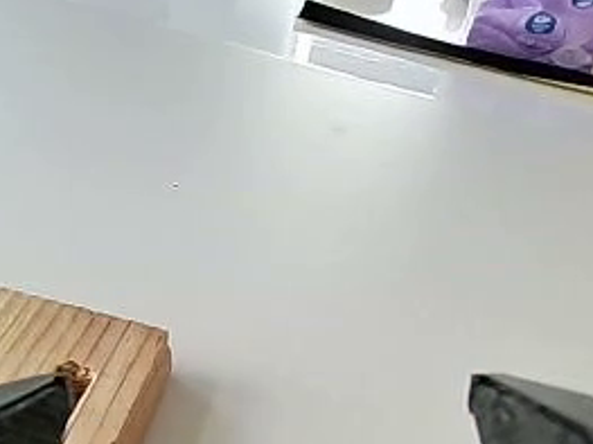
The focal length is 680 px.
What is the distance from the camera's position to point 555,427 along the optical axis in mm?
74

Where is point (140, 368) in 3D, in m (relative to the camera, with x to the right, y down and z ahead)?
(-0.052, 0.049, 0.224)

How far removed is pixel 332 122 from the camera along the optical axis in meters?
0.459

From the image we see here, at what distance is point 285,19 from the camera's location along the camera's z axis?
1.947 feet

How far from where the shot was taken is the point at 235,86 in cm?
47.6

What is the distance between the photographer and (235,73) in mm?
496

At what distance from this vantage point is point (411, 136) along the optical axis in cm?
46.3

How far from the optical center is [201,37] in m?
0.535

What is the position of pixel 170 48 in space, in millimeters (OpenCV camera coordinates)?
(-88, -118, 511)

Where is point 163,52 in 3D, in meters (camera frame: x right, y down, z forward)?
(-0.091, -0.113, 0.501)

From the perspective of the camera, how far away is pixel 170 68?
0.483 metres

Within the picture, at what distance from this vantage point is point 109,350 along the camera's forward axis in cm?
22.9
